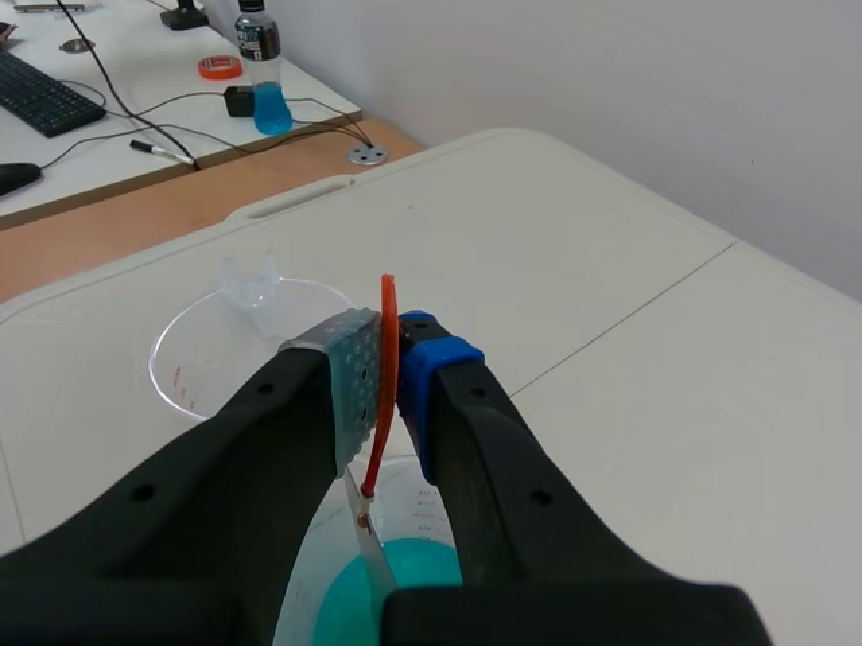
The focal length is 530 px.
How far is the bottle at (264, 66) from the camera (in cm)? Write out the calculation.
Actual size ~ 5.9 cm
Opposite edges: (246, 69), (279, 64)
Size in pixels = sqrt((279 - 246)**2 + (69 - 64)**2) = 33 px
Distance from the camera = focal length * actual size / size in pixels = 530 * 5.9 / 33 = 94.8 cm
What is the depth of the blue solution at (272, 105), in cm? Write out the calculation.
Actual size ~ 8.9 cm
Opposite edges: (272, 82), (272, 133)
Size in pixels = 133 - 82 = 51 px
Distance from the camera = focal length * actual size / size in pixels = 530 * 8.9 / 51 = 92.5 cm
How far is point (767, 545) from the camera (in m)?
0.269
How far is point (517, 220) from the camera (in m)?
0.460
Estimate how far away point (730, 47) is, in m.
0.516
